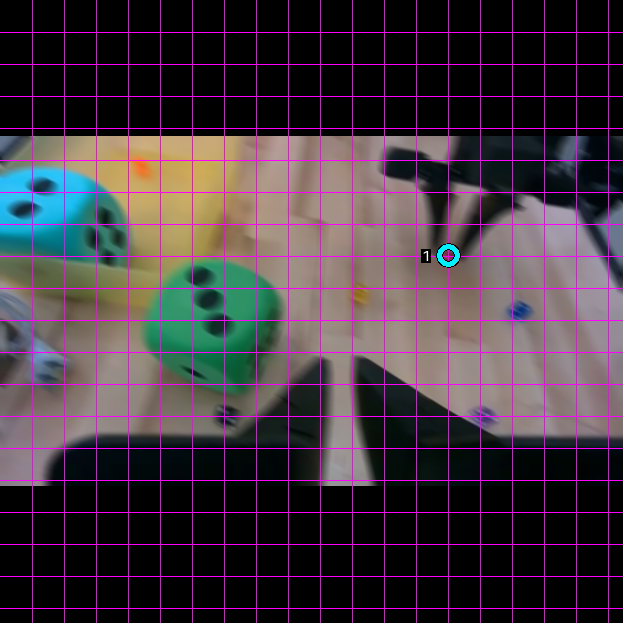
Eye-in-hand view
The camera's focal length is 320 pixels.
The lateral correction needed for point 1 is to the right.
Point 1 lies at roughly 14.3 inches from the camera.
